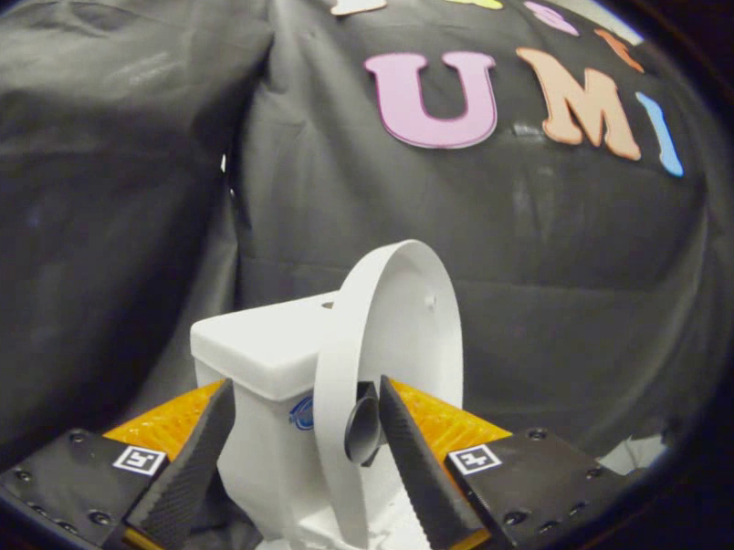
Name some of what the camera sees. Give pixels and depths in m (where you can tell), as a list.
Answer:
- bowl (386, 523)
- round white lid (399, 322)
- small white toilet (271, 450): 0.186 m

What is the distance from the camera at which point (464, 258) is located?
2.022 ft

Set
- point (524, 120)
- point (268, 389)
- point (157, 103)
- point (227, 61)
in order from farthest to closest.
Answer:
point (524, 120), point (227, 61), point (157, 103), point (268, 389)

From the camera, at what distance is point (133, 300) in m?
0.345

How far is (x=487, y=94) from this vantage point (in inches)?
20.55

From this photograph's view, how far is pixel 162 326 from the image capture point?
0.409m

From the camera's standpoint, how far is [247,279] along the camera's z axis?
0.625 m

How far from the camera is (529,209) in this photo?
0.576 meters

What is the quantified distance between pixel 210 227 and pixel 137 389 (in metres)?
0.389

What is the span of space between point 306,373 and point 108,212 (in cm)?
36.2

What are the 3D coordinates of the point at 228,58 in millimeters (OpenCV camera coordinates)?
(-272, -548, 431)

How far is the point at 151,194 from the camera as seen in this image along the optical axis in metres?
0.354

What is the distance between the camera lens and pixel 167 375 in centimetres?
40.6

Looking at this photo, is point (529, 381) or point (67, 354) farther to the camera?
point (529, 381)

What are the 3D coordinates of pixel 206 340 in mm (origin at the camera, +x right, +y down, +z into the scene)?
(-122, 60, 203)

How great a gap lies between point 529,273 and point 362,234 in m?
0.386

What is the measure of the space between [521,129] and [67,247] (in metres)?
0.853

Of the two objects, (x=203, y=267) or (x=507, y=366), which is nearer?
(x=203, y=267)
